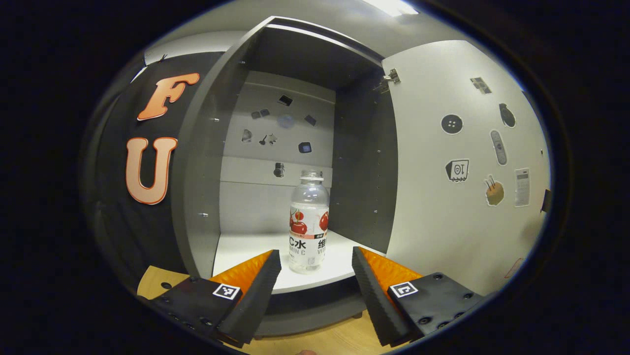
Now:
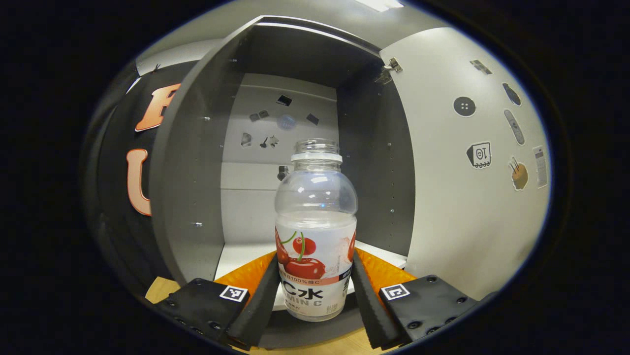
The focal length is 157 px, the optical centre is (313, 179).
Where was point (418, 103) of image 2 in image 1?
[409, 117]
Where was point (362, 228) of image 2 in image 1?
[345, 225]
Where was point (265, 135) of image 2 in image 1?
[264, 133]
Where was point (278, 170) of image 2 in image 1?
[274, 167]
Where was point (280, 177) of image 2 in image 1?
[276, 173]
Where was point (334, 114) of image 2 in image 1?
[331, 116]
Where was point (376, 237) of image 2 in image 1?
[359, 234]
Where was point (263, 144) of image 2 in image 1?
[262, 141]
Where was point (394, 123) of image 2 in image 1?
[385, 132]
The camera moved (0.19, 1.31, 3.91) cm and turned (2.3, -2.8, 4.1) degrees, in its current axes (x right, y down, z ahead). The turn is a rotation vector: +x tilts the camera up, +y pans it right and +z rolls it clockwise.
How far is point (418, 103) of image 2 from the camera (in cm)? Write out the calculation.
Match in image 1: (409, 117)
Lens distortion: too large to triangulate
Depth ≈ 22.3 cm
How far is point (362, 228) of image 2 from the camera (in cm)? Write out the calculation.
Match in image 1: (345, 225)
Lens distortion: too large to triangulate
Depth ≈ 39.3 cm
